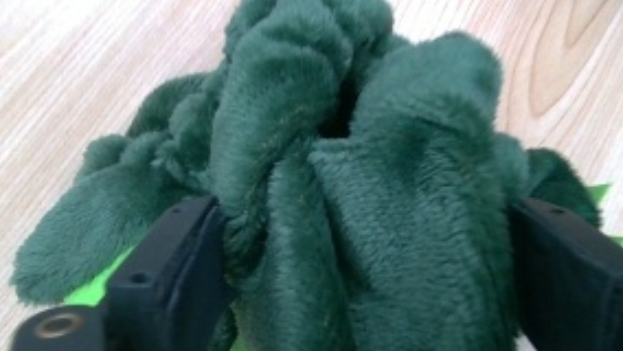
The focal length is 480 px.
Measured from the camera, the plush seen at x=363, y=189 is 8.5 centimeters away.
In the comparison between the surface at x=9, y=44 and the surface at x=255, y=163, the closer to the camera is the surface at x=255, y=163.
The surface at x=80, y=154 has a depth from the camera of 19.9 centimeters.
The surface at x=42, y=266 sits 10.3 centimeters from the camera.
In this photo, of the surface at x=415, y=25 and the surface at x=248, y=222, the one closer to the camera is the surface at x=248, y=222.
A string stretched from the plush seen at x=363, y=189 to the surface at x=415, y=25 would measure 15.5 centimeters.
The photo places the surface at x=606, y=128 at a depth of 20.2 centimeters.
